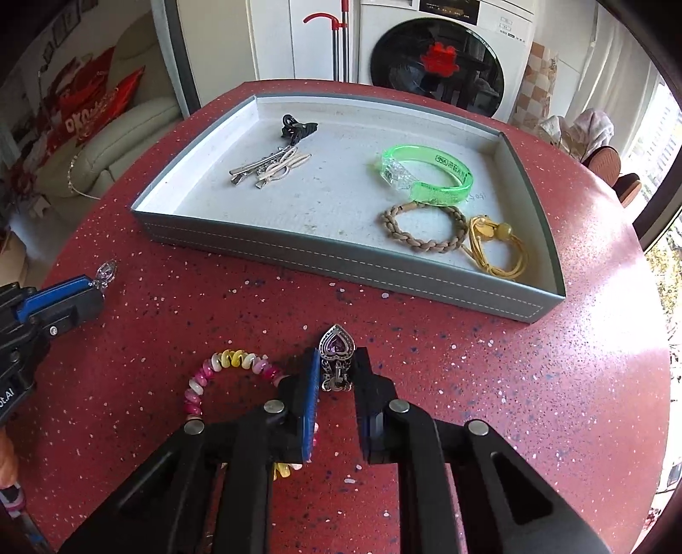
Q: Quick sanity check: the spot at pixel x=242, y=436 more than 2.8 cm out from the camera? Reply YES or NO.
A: YES
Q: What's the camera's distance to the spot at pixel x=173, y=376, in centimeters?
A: The depth is 12.5 cm.
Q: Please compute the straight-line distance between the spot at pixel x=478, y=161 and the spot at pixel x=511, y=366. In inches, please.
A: approx 8.2 in
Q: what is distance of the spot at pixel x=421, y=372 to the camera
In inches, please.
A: About 5.0 in from the camera.
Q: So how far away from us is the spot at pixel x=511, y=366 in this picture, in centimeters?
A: About 12.5 cm.
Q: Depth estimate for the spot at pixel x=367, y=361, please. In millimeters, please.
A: It's about 108 mm away.
